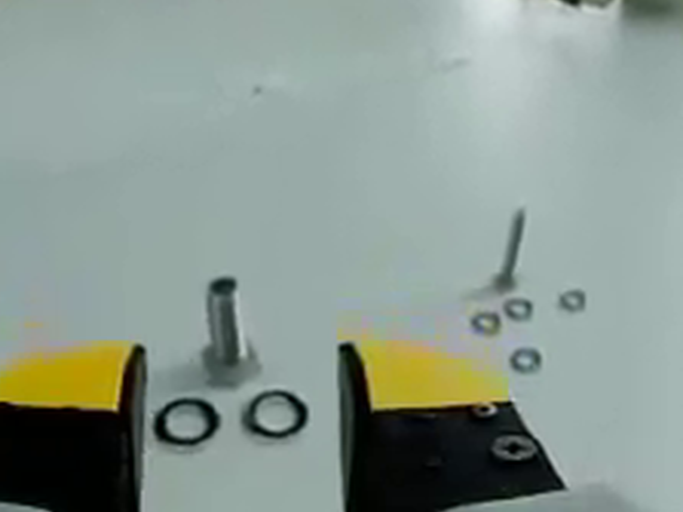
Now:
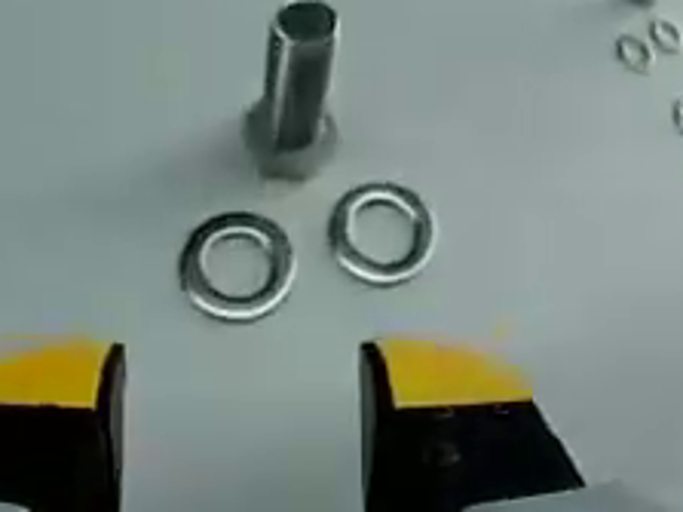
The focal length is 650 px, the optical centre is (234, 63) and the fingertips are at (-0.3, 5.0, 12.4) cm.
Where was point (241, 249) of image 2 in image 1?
[190, 416]
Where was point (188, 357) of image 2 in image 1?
[156, 469]
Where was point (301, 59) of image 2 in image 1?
[223, 302]
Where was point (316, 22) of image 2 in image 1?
[232, 283]
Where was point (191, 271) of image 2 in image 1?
[159, 426]
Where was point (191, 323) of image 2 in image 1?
[157, 451]
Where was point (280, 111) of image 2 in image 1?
[217, 343]
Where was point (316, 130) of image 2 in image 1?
[239, 355]
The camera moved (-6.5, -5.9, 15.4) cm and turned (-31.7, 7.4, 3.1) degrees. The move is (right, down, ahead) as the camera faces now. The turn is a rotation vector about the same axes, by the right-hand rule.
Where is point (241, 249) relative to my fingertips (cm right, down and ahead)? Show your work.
Same point in image 1: (190, 416)
Lens distortion: too large to triangulate
Estimated depth ≈ 20.5 cm
Right of the camera = (x - centre x) × depth / focal length = (241 - 234) × 20.5 / 650 = 0.2 cm
Down from the camera = (y - centre y) × depth / focal length = (249 - 63) × 20.5 / 650 = 5.9 cm
From the fingertips = (right, down, depth) - fingertips = (0.2, 5.9, 20.5) - (-0.3, 5.0, 12.4) = (0.5, 0.9, 8.1) cm
Between the fingers? no
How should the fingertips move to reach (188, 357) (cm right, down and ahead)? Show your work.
Same point in image 1: (156, 469)
Lens distortion: too large to triangulate
Estimated depth ≈ 18.5 cm
Right of the camera ≈ -1.4 cm
Down from the camera ≈ 9.0 cm
From the fingertips = (right, down, depth) - fingertips = (-1.4, 9.0, 18.5) - (-0.3, 5.0, 12.4) = (-1.1, 4.0, 6.1) cm
Between the fingers? no
